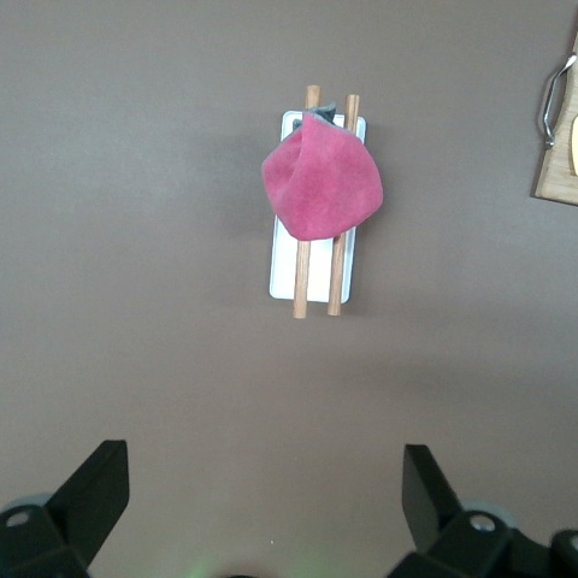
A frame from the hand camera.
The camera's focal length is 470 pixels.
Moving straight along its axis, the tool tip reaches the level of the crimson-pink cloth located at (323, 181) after 30.3 cm.
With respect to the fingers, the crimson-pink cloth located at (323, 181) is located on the right.
